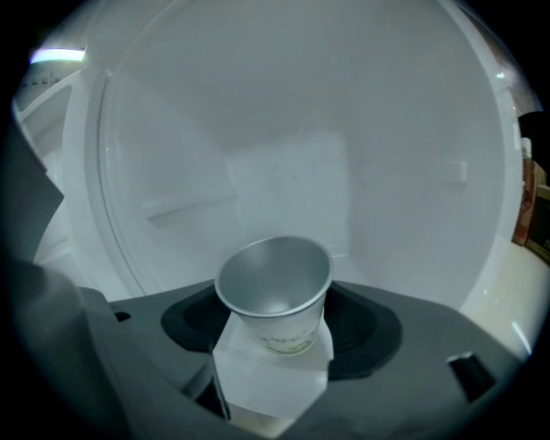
Input: Of the paper cup at pixel x=277, y=293 and the surface at x=315, y=207, is the latter farther from the camera? Write 'absent' for anything that's not in the picture.
Output: yep
Input: Let me know the depth of the surface at x=383, y=246. (Unit: centimeters)
Output: 13.8 cm
